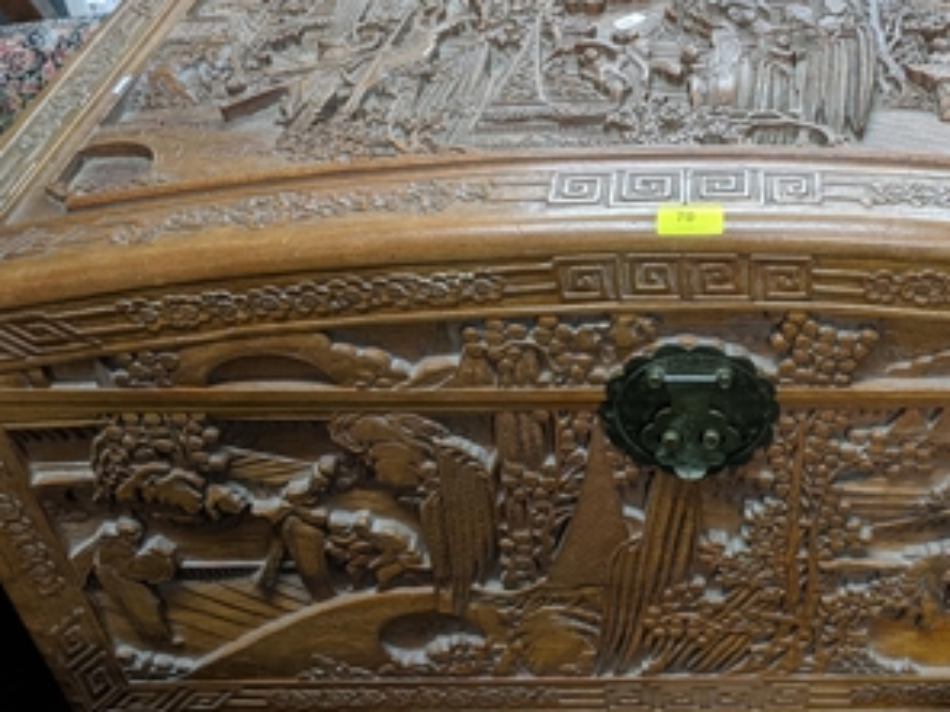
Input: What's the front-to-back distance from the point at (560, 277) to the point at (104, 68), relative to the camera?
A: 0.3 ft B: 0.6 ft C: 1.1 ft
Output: B
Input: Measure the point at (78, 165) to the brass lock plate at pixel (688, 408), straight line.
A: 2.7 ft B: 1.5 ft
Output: B
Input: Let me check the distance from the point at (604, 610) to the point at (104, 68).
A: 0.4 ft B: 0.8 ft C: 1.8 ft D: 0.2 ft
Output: C
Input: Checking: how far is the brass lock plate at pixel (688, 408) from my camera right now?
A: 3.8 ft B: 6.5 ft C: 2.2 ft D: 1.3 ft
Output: A
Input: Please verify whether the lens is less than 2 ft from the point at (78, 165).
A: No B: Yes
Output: A
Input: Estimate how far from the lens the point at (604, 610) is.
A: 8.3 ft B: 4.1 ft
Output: B
